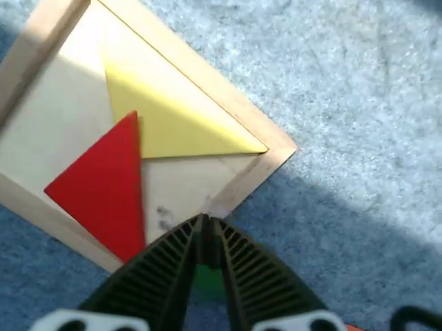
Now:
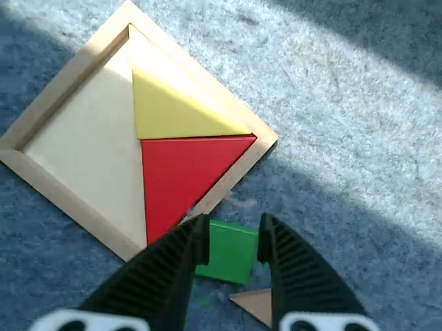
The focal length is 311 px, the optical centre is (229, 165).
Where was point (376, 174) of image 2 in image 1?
[417, 186]
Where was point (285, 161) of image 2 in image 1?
[304, 171]
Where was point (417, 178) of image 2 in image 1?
out of view
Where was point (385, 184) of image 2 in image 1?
[426, 198]
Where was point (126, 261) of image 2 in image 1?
hidden
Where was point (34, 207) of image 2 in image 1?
[12, 218]
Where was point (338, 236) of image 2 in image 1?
[358, 252]
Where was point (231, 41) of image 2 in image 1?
[235, 5]
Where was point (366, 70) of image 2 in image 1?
[433, 48]
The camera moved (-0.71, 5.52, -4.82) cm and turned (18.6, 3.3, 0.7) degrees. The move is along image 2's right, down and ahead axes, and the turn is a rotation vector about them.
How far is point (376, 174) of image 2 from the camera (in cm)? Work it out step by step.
Same point in image 1: (417, 186)
Lens distortion: small
Corrected for the turn = (417, 186) rotated by (-18.6, -3.3, -0.7) degrees = (407, 289)
Parallax in y = 289 − 174 = 115 px
Pixels from centre = 289 − 165 = 124 px
Depth = (focal length × move down − pixels from centre × move ahead) / parallax = (311 × 5.52 − 124 × (-4.82)) / 115 = (1716.72 − (-597.68)) / 115 = 2314.4 / 115 = 20.1 cm
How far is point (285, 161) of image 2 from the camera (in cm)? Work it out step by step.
Same point in image 1: (304, 171)
Lens distortion: small
Corrected for the turn = (304, 171) rotated by (-18.6, -3.3, -0.7) degrees = (290, 275)
Parallax in y = 275 − 161 = 114 px
Pixels from centre = 275 − 165 = 110 px
Depth = (focal length × move down − pixels from centre × move ahead) / parallax = (311 × 5.52 − 110 × (-4.82)) / 114 = (1716.72 − (-530.2)) / 114 = 2246.92 / 114 = 19.7 cm
